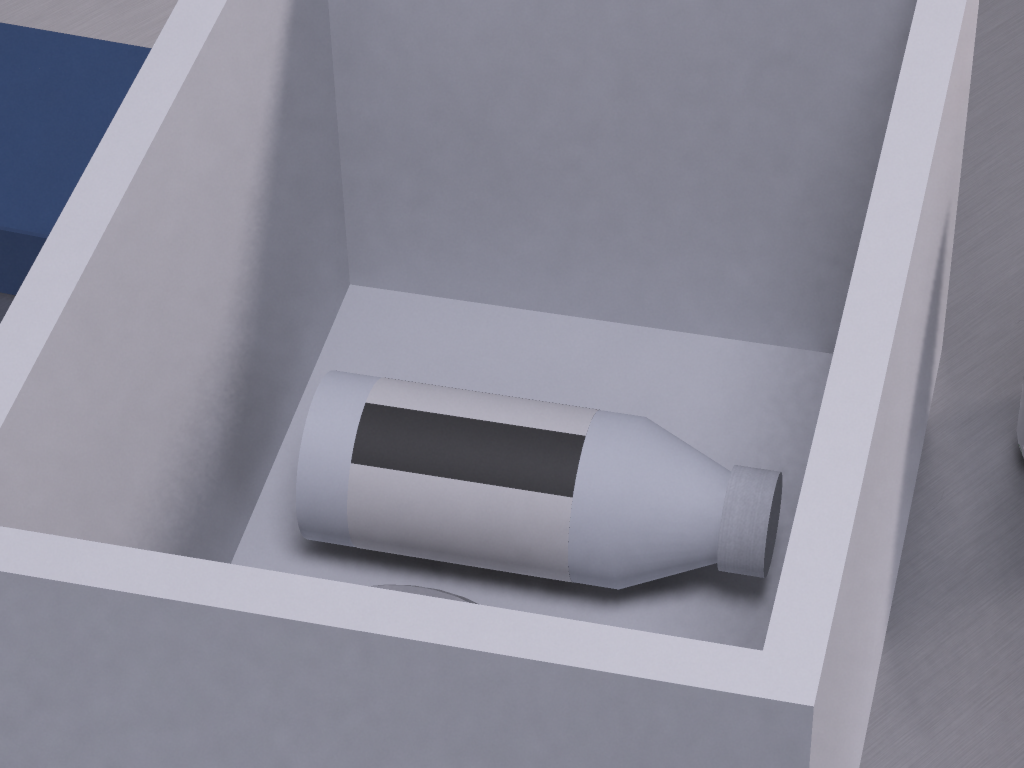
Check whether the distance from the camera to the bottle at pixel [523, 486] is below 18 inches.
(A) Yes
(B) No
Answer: B
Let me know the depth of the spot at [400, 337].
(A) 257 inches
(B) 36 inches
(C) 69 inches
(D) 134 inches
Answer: B
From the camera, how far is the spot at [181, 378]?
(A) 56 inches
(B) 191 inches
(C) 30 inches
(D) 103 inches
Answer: C
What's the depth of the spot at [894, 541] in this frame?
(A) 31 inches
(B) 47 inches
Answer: A
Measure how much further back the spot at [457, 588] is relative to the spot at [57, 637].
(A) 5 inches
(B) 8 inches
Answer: B
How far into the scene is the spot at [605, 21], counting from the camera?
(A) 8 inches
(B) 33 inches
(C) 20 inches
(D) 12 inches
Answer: B
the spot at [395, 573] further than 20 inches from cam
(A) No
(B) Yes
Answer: B
